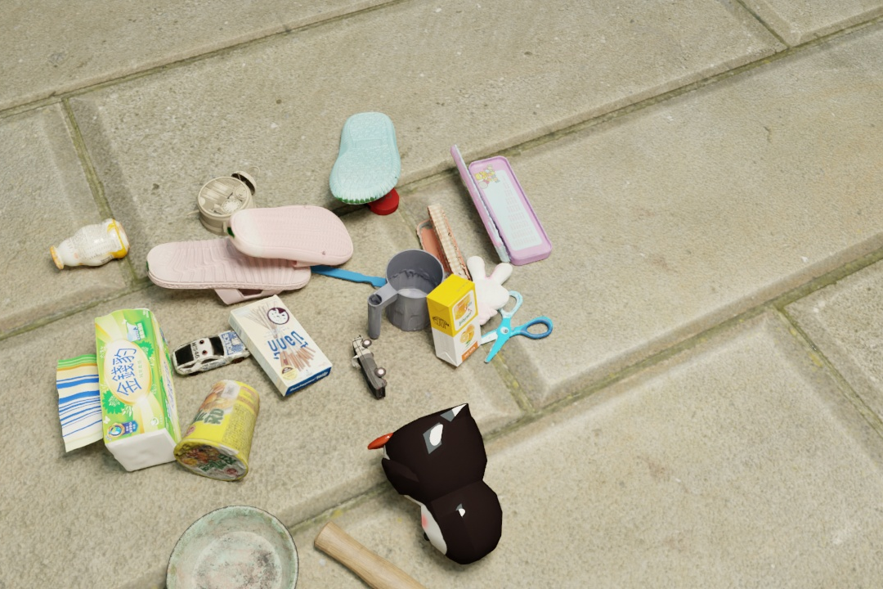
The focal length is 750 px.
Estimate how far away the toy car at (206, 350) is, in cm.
107.3
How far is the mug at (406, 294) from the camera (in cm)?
109.3
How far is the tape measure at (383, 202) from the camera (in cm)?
124.0
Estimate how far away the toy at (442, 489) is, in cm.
93.7
